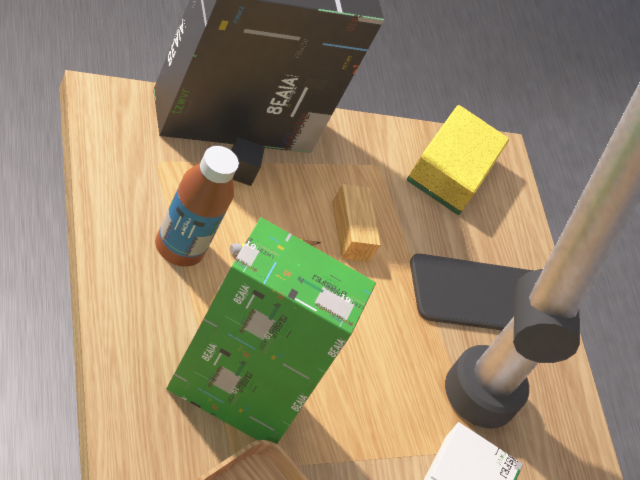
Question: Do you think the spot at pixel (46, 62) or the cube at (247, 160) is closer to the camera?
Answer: the cube at (247, 160)

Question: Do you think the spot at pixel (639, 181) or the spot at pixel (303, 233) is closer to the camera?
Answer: the spot at pixel (639, 181)

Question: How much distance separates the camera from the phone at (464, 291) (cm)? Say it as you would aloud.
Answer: one hundred forty centimetres

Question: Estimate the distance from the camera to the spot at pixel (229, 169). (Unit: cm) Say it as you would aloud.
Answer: one hundred twenty-two centimetres

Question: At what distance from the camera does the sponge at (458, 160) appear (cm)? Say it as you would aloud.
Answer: one hundred forty-six centimetres

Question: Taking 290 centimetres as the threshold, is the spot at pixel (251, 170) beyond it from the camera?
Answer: no

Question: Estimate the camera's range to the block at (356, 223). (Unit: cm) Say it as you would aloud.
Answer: one hundred thirty-seven centimetres

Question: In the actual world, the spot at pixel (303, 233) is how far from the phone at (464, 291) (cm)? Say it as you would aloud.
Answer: seventeen centimetres

